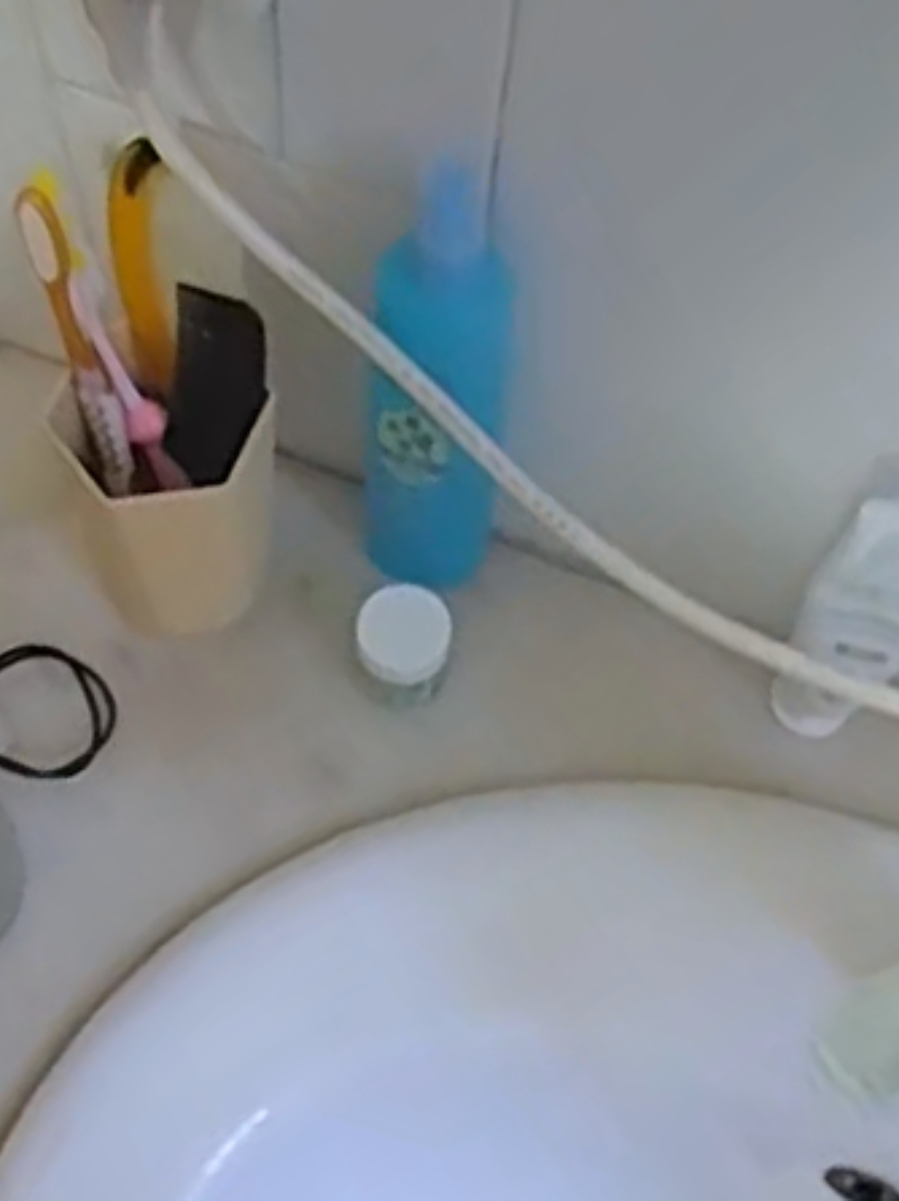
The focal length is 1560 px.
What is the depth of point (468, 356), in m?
0.505
